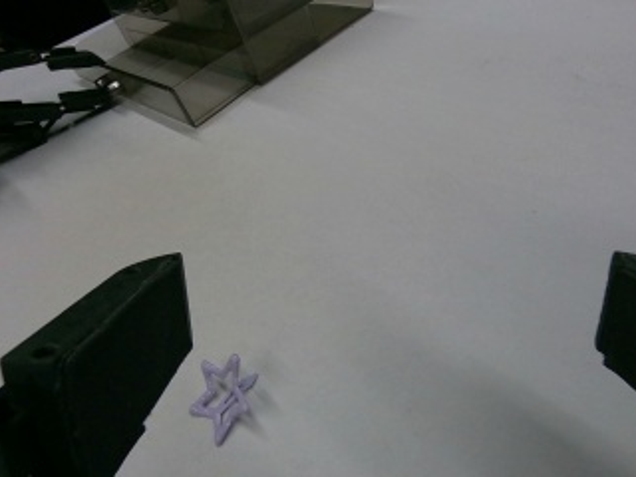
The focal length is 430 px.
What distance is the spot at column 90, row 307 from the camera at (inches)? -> 2.9
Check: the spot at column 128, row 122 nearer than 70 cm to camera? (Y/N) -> Y
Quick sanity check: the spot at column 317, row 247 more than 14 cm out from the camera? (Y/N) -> Y
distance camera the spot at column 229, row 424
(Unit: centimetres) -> 14.9
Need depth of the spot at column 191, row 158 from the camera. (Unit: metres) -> 0.284
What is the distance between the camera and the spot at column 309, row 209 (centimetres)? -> 21.6
